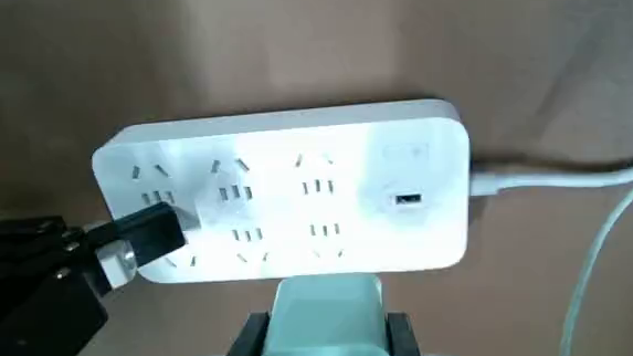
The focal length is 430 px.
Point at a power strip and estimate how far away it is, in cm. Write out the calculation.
Pixel: (357, 188)
Edges: (109, 209), (468, 181)
Apparent size = √((468 - 109)² + (209 - 181)²) = 360 px
Actual size ≈ 18.2 cm
Distance from the camera = focal length × actual size / apparent size = 430 × 18.2 / 360 = 21.7 cm
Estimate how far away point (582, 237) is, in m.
0.26
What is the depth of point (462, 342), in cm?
29.9
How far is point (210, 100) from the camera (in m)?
0.22
